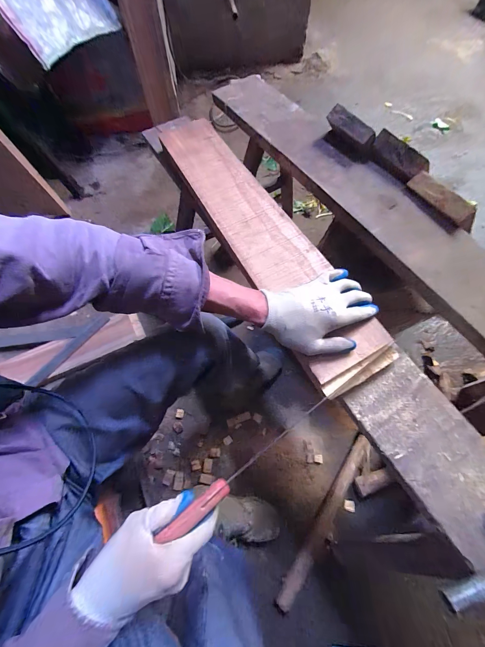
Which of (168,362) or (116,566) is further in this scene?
(168,362)

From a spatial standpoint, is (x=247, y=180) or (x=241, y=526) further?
(x=241, y=526)

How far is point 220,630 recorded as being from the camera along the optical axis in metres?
0.42

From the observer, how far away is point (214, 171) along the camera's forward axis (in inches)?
21.76

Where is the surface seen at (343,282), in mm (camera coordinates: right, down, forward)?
(157, -63, 406)

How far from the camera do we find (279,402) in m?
0.83

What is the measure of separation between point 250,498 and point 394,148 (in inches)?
35.45

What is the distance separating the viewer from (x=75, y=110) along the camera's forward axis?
1.19 m

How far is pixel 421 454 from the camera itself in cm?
36.1

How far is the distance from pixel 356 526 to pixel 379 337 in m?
0.60

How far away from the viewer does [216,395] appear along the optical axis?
84.4 cm

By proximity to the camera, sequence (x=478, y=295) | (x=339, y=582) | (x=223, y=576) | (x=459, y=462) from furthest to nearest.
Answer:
(x=339, y=582) > (x=223, y=576) > (x=478, y=295) > (x=459, y=462)

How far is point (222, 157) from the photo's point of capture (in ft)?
1.85

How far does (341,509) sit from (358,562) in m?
0.11

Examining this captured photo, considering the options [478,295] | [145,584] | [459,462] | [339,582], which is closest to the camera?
[145,584]

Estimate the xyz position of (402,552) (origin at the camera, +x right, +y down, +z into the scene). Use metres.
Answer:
(0.389, 0.555, 0.634)

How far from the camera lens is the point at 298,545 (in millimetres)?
703

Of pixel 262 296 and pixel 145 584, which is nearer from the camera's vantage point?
pixel 145 584

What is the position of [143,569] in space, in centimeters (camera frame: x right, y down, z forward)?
(-9.4, 23.4, 24.8)

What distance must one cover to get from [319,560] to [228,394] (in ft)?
1.58

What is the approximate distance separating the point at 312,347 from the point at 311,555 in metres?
0.66

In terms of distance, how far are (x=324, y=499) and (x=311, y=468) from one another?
82mm

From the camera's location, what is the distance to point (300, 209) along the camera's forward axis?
1174 mm
